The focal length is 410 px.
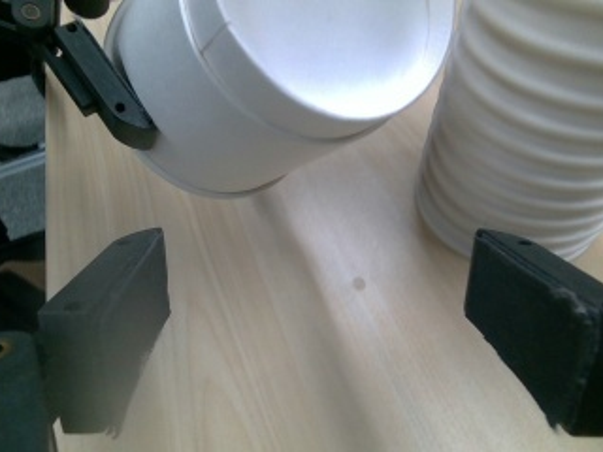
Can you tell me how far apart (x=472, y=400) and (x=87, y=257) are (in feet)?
0.651

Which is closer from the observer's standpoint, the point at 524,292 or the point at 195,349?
the point at 524,292

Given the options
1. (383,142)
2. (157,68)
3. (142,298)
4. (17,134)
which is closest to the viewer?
(142,298)

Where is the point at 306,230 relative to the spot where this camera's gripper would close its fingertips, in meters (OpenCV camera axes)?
(-0.001, -0.004, 0.106)

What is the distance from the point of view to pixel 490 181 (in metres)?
0.163

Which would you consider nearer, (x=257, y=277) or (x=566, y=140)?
(x=566, y=140)

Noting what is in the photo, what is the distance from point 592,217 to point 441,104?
74mm

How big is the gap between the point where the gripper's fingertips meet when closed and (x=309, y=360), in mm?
85

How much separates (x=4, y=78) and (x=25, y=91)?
0.081 metres

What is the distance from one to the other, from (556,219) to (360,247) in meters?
0.085

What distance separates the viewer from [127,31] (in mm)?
121

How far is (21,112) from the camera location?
1.296 meters

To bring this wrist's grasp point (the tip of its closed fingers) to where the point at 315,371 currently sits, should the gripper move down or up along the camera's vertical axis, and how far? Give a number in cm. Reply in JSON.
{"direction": "down", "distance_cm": 5.7}

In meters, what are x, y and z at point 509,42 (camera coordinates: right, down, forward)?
(0.063, -0.055, 0.126)

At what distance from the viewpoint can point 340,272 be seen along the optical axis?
204 millimetres

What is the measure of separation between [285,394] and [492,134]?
0.427 ft

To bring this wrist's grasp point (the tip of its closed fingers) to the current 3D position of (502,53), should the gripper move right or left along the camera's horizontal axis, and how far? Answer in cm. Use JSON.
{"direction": "right", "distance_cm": 6.0}

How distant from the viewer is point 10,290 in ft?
0.882

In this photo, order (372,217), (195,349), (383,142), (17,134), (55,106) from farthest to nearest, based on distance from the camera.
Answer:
(17,134)
(55,106)
(383,142)
(372,217)
(195,349)

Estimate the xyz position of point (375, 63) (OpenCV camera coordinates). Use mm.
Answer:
(18, -39, 98)

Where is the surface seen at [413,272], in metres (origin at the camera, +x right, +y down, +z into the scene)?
(0.054, 0.022, 0.201)

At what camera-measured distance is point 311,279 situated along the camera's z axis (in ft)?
0.664

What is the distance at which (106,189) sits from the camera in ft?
0.808

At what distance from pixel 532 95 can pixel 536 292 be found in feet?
0.261

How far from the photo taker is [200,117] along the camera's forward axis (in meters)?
0.110

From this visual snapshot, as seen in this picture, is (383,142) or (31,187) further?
(31,187)

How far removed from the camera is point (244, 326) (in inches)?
7.50
